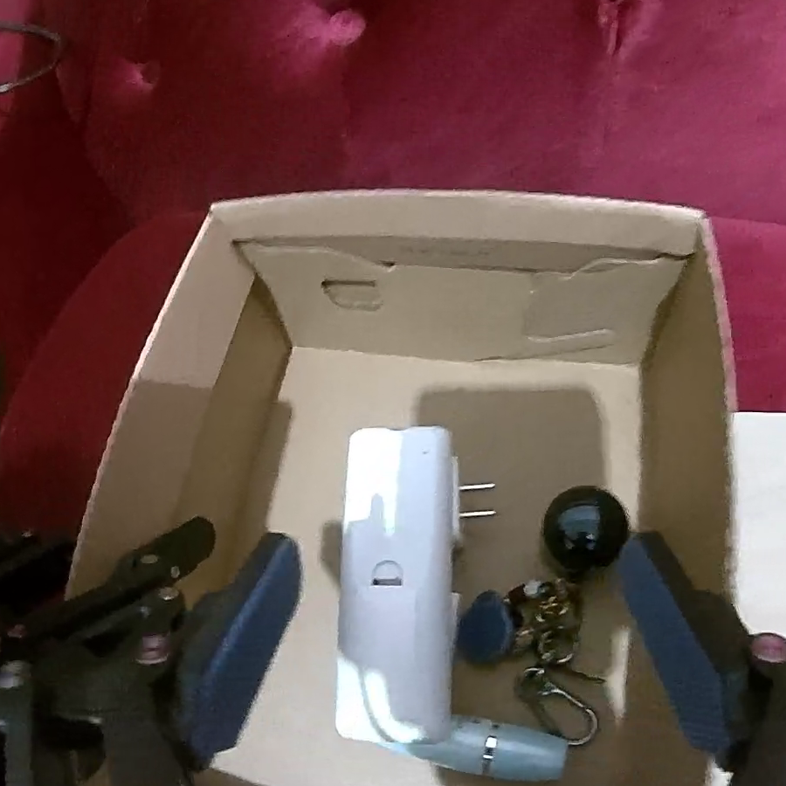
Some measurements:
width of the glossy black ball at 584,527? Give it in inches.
Roughly 1.4 in.
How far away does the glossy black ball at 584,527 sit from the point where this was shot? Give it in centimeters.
Roughly 20.7 cm.
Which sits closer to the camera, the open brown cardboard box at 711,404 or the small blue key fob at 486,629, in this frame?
The open brown cardboard box.
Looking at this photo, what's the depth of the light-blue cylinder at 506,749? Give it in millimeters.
Roughly 179 mm.
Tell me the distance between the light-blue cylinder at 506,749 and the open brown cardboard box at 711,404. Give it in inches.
Roughly 6.0 in.
